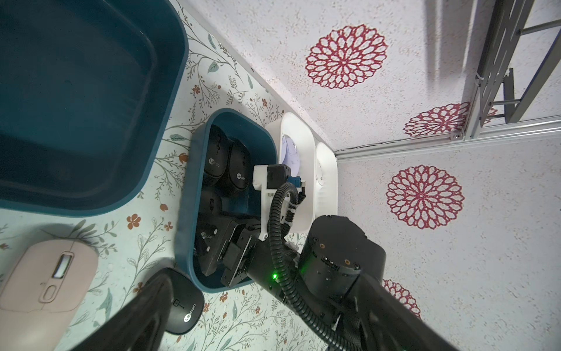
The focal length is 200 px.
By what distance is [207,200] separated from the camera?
0.297m

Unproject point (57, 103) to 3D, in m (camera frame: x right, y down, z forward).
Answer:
(-0.216, -0.068, 0.201)

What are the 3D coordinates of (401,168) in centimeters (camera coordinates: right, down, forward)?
(51.4, -2.1, 74.5)

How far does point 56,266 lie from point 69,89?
0.551ft

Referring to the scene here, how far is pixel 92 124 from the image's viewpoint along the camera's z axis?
0.731 feet

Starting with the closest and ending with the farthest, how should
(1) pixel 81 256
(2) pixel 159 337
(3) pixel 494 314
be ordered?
(2) pixel 159 337 < (1) pixel 81 256 < (3) pixel 494 314

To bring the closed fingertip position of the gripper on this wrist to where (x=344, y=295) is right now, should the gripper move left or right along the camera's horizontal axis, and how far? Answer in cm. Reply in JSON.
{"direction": "right", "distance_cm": 6.3}

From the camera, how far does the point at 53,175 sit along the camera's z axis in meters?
0.195

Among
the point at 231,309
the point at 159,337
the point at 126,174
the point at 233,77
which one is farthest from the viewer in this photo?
the point at 233,77

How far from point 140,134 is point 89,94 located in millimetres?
64

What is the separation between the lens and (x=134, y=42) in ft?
0.862

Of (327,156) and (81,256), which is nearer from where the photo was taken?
(81,256)

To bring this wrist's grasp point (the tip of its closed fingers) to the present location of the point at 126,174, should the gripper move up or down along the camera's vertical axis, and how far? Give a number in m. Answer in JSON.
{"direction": "up", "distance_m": 0.050}

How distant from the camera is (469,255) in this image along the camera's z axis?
1.936ft

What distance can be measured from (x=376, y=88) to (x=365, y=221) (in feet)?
1.599

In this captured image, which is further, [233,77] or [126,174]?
[233,77]

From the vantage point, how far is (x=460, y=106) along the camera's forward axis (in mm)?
542

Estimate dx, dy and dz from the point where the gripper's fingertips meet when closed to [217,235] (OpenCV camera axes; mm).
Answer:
(-58, 17, 133)

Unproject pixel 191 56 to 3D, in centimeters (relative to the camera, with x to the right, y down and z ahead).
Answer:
(-12.6, -18.4, 32.8)

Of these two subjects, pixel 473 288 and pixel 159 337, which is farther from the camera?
pixel 473 288

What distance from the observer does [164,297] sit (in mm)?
75

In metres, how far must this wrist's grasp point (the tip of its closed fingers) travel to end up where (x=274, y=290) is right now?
0.139

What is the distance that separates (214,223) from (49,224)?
0.155 m

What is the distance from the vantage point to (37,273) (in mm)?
162

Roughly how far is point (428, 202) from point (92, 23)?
92.1 centimetres

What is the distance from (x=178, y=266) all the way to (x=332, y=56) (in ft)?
1.602

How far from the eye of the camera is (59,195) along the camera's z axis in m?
0.197
